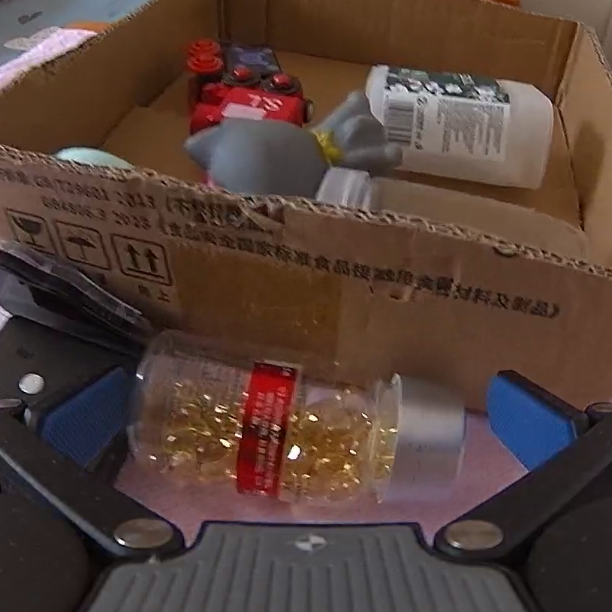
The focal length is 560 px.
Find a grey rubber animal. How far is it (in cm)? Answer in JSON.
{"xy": [243, 155], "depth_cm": 20.2}
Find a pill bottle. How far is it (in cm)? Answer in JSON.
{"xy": [243, 420], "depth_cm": 14.2}
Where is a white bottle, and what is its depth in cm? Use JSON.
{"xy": [456, 125], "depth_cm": 22.7}
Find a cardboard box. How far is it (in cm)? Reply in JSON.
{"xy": [368, 294], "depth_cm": 15.9}
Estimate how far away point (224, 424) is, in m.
0.144
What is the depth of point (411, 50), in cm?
35.2
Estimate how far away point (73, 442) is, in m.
0.097
